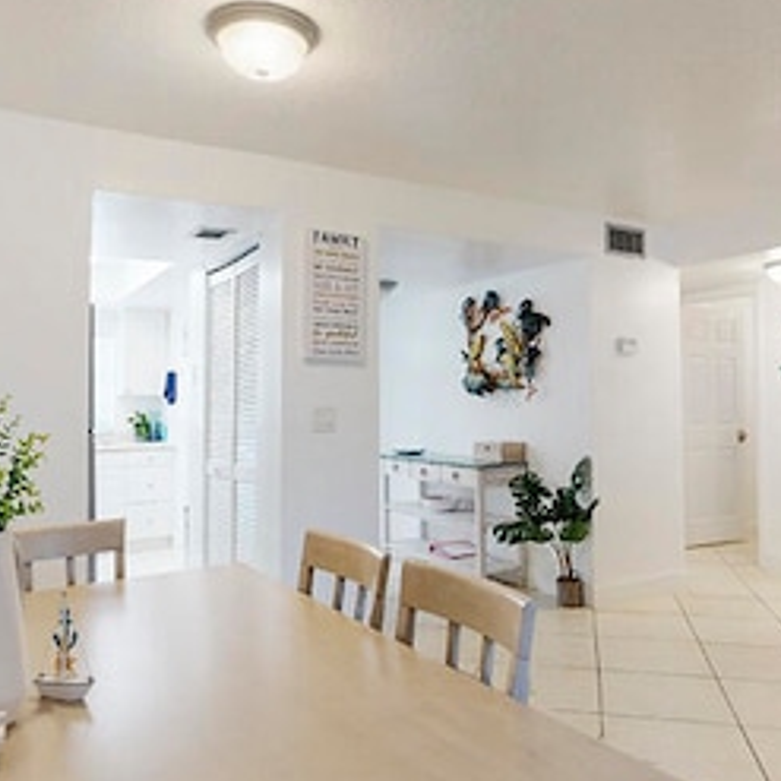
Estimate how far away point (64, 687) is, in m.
1.147
